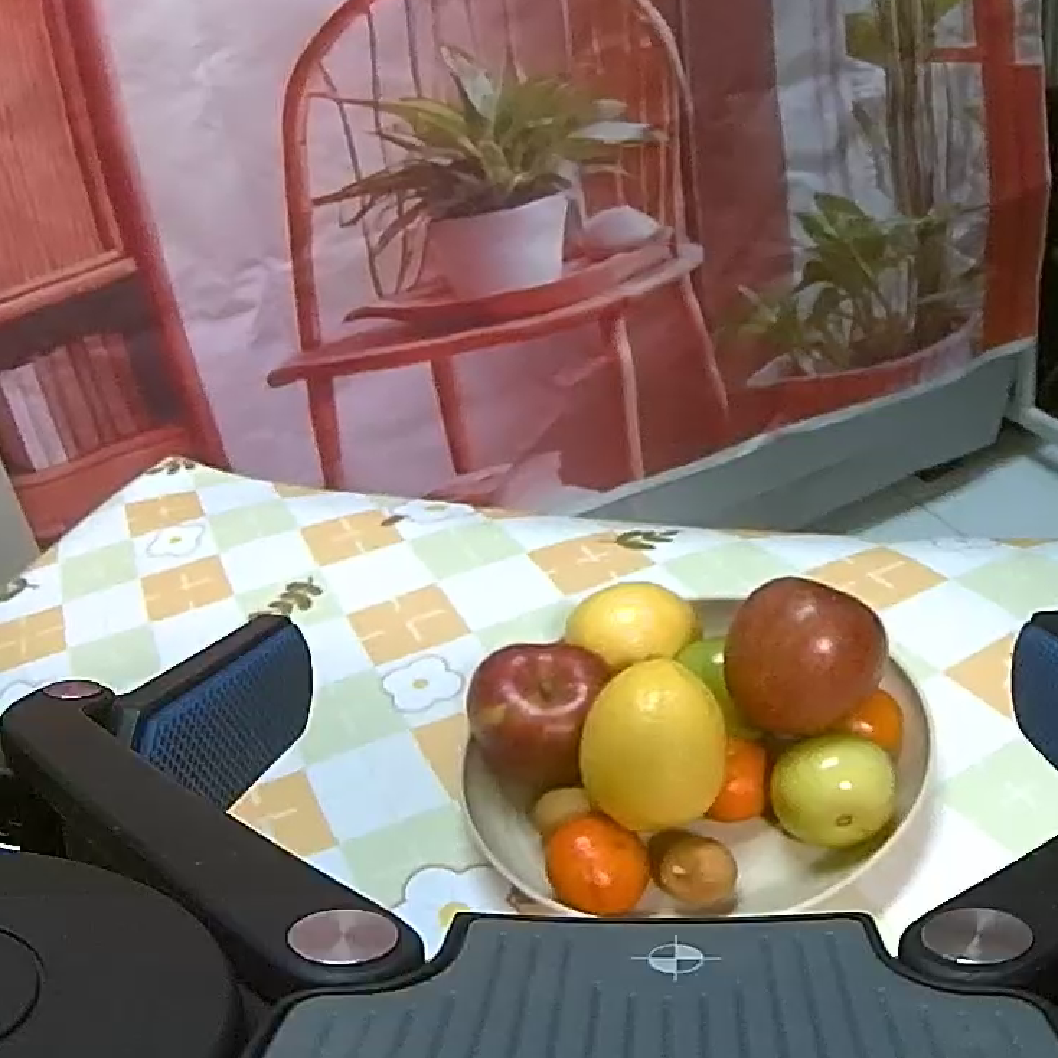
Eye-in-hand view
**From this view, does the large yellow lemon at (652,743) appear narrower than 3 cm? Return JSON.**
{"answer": false}

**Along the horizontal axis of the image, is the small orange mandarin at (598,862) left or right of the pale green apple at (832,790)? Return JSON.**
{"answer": "left"}

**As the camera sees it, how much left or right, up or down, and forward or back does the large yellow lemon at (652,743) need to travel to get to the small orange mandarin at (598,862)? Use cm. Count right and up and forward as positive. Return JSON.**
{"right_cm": -1.9, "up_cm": -4.4, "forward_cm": -0.9}

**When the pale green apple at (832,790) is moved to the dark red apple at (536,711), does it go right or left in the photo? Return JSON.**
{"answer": "left"}

